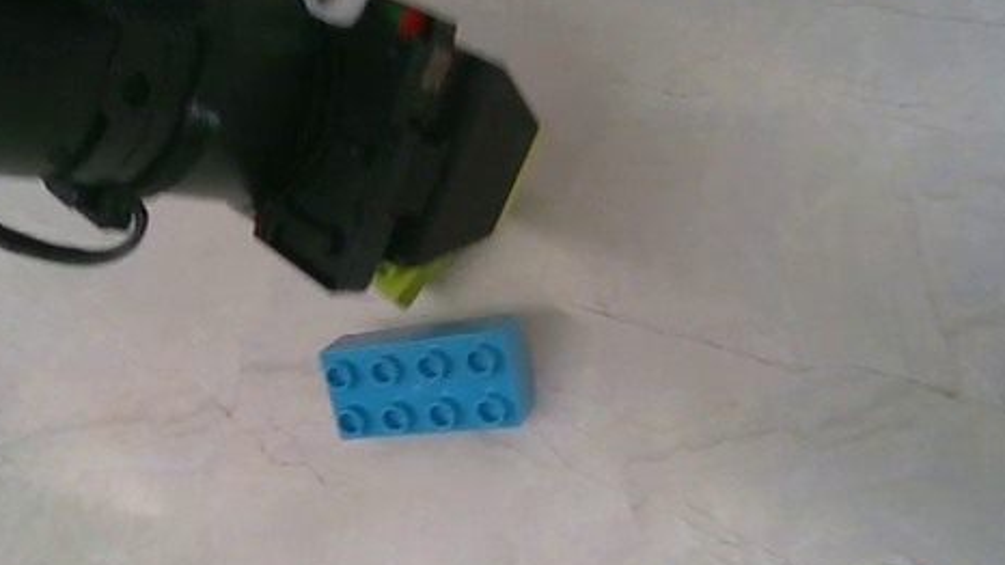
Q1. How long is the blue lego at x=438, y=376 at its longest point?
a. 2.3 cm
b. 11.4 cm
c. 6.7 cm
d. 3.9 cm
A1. c

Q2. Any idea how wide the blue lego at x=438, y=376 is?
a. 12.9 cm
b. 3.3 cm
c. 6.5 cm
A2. b

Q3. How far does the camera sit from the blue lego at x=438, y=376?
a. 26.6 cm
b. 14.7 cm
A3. a

